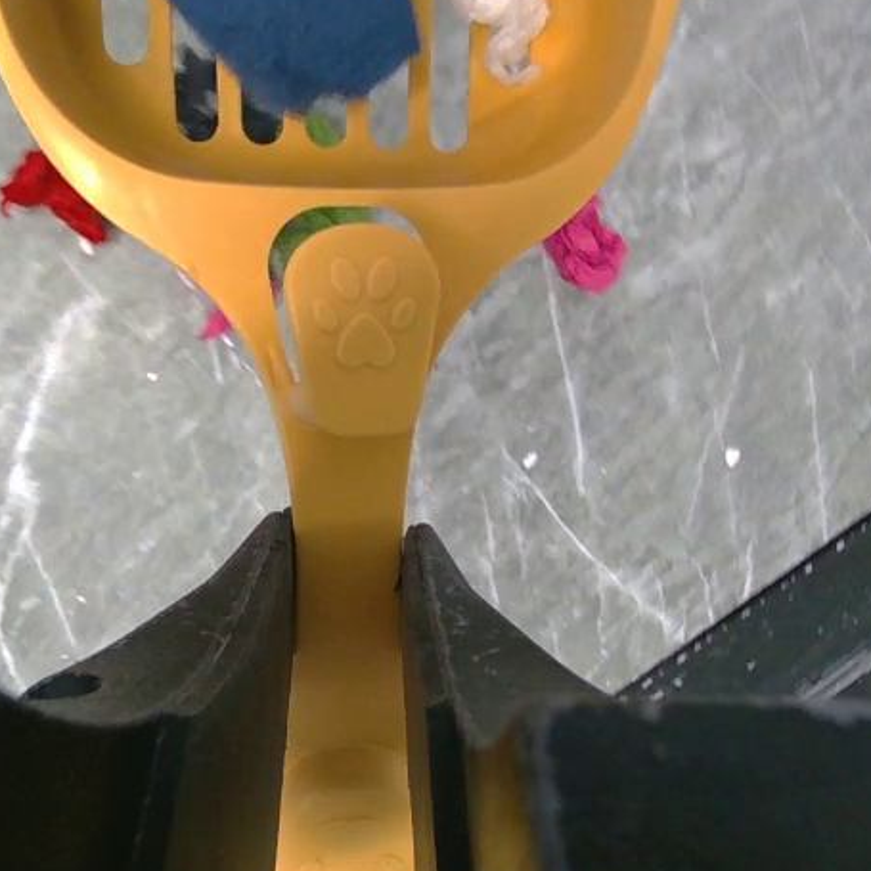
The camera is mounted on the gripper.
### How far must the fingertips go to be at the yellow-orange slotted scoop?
Close to 63 millimeters.

